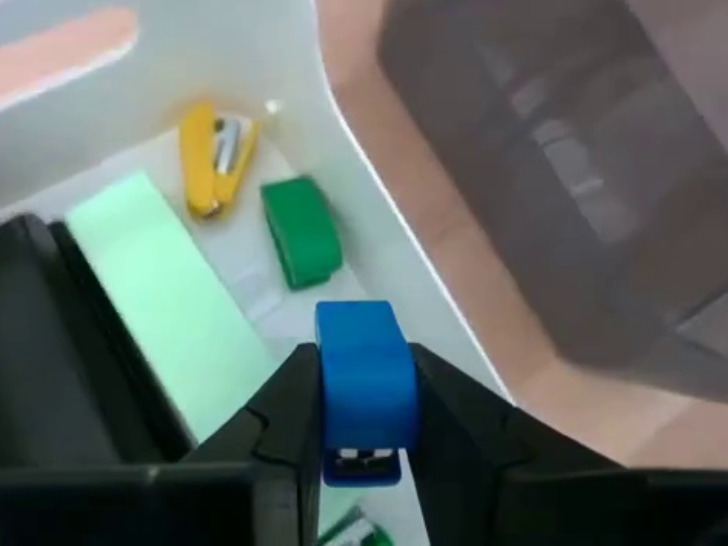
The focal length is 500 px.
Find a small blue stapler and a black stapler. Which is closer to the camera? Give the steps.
Small blue stapler: pixel (364, 362), depth ~ 8.7 cm
Black stapler: pixel (10, 339), depth ~ 11.9 cm
Depths: 8.7 < 11.9
Closer to the camera: small blue stapler
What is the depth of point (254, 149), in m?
0.180
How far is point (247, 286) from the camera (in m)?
0.177
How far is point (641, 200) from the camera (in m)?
0.209
